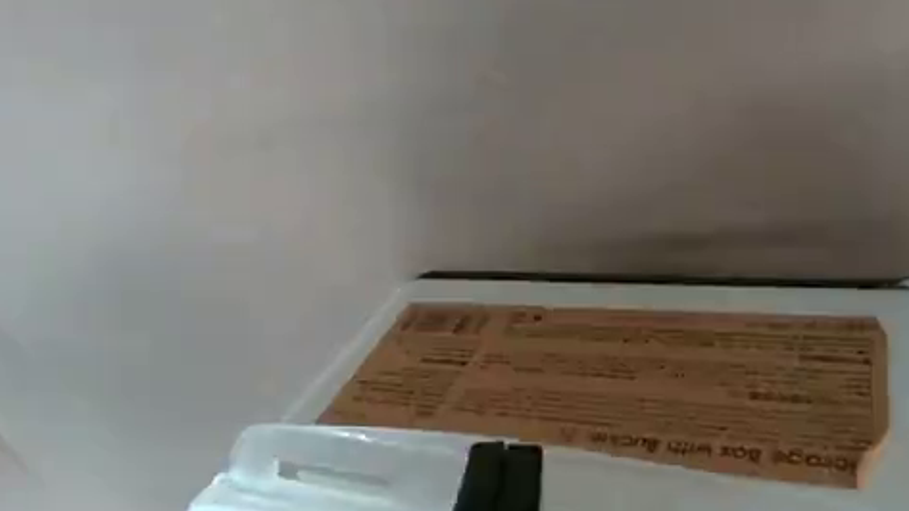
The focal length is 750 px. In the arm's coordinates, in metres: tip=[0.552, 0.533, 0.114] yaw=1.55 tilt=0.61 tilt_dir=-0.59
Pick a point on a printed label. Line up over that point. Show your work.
Printed label: pixel (644, 385)
Going straight down, the gripper lands at: (642, 206)
Error right in the picture ≈ 0.016 m
Error up in the picture ≈ -0.019 m
Picture right, in the arm's axes = (cos(yaw), sin(yaw)) = (cos(1.55), sin(1.55)) = (0.021, 1.000)
Picture up, in the arm's axes = (-sin(yaw), cos(yaw)) = (-1.000, 0.021)
Move = error right × picture right + error up × picture up = 0.016 × (0.021, 1.000) + (-0.019) × (-1.000, 0.021) = (0.019, 0.016) m
Goal = tip + move = (0.552, 0.533) + (0.019, 0.016) = (0.571, 0.549) m
Length of the move = √(0.019² + 0.016²) = 0.025 m
Lined up before moving (within 0.02 m)? 0.025 ≥ 0.02, so no
